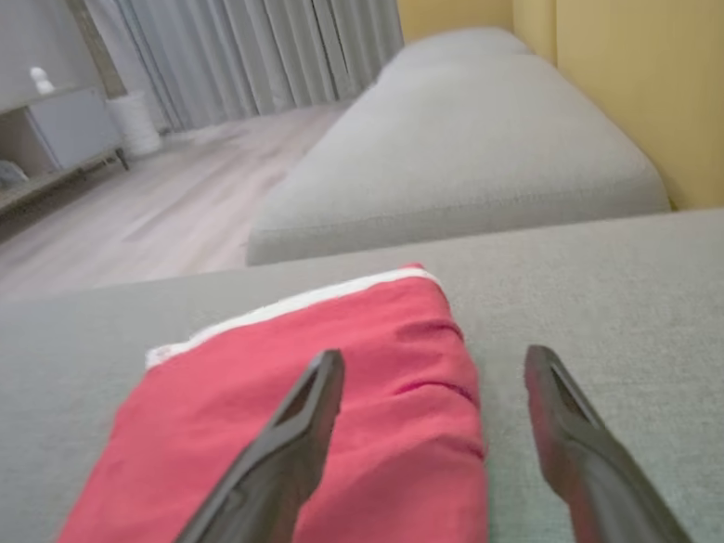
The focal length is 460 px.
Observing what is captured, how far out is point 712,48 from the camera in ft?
1.52

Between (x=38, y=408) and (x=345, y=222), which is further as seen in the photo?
(x=345, y=222)

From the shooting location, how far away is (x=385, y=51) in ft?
11.47

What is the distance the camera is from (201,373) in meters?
0.21

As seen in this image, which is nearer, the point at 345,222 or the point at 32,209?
the point at 345,222

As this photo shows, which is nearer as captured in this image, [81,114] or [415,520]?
[415,520]

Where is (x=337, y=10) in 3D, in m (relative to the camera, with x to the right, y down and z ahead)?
(-0.156, -1.811, 3.440)

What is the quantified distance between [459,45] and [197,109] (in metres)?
2.70

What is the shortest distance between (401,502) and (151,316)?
0.31 metres

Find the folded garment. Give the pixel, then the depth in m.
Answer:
[399,473], 0.135 m

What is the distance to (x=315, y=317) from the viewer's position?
0.699ft

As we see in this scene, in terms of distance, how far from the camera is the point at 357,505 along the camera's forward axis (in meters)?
0.13

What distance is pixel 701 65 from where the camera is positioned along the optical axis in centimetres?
48.8

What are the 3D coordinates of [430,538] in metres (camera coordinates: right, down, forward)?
(0.019, 0.078, 0.124)

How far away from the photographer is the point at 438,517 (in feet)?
0.42

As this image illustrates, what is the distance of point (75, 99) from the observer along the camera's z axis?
2750mm

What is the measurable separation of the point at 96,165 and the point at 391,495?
3.70 meters

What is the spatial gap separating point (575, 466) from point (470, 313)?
0.20 m
